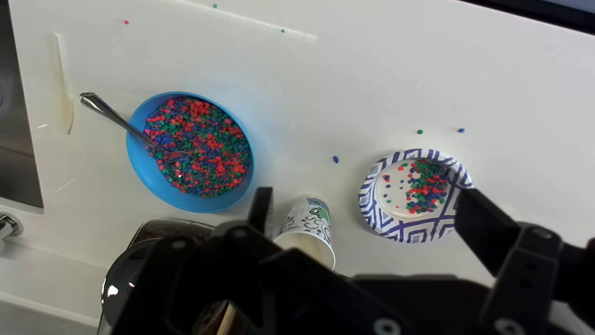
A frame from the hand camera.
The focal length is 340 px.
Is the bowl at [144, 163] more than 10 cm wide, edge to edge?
yes
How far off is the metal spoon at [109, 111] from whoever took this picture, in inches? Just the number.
16.6
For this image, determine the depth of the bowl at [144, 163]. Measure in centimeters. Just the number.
48.4
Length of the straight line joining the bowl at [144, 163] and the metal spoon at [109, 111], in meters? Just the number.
0.089
